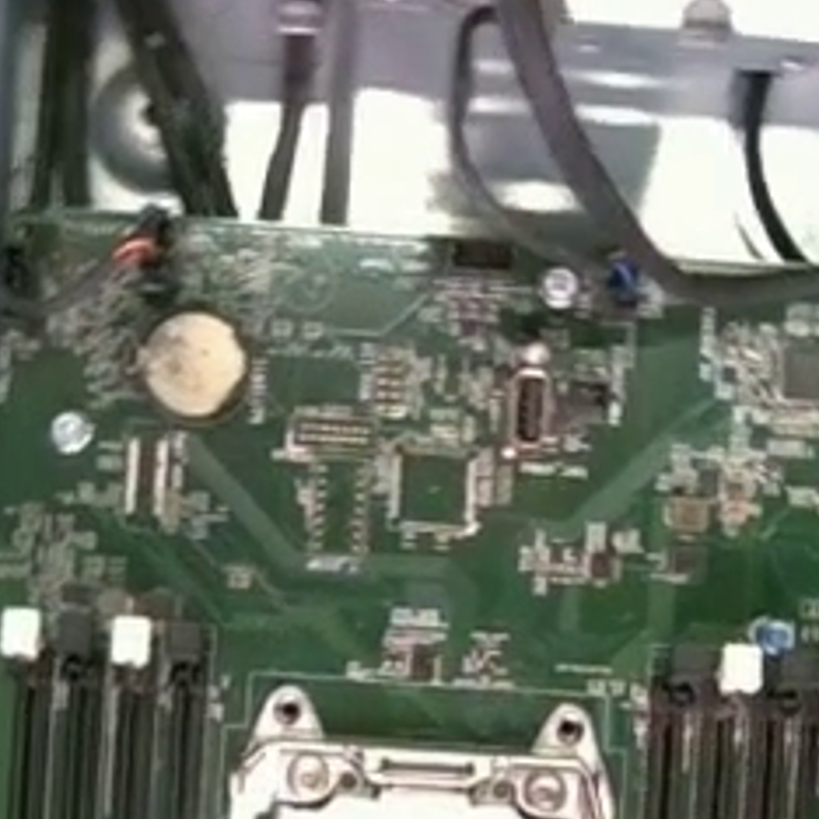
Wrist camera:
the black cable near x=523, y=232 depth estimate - 288 millimetres.
